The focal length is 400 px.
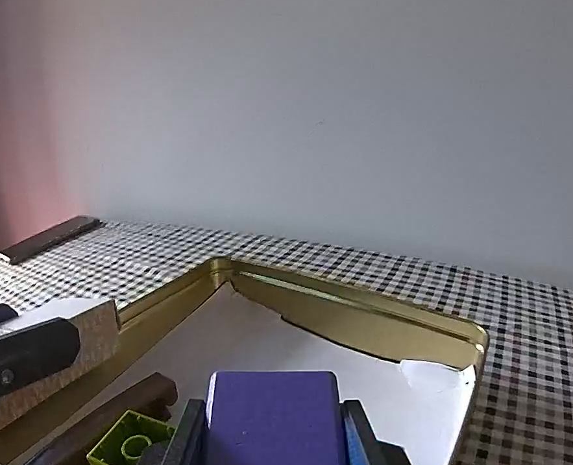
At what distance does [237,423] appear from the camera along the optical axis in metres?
0.10

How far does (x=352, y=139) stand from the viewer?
409 millimetres

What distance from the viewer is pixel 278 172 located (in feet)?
1.51

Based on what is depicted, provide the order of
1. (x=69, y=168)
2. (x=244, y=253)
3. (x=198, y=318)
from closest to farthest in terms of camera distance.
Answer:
(x=198, y=318) < (x=244, y=253) < (x=69, y=168)

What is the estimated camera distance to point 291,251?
0.43m

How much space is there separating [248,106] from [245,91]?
1.8 centimetres

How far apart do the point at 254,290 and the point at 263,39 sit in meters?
0.29

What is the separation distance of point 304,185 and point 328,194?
2.9 centimetres

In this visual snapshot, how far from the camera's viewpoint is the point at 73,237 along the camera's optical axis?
0.52m

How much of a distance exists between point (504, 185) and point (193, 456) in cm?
37.2

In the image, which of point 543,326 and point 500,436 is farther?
point 543,326

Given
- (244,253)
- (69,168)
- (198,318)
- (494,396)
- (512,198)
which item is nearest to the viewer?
(494,396)

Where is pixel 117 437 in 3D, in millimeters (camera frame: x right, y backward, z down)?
(-70, -137, 82)

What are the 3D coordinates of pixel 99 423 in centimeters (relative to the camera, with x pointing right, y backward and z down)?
(-9.1, -16.0, 8.9)

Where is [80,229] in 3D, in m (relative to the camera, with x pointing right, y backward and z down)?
(-0.300, -0.533, -0.015)

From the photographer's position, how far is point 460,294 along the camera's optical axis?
331 mm

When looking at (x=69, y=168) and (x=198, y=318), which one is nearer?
(x=198, y=318)

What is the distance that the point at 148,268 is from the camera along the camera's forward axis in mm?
398

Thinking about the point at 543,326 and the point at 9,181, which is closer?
the point at 543,326

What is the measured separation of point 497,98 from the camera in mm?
328

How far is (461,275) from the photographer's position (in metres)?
0.36

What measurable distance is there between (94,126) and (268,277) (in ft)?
1.51

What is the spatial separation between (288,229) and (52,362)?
0.38 metres
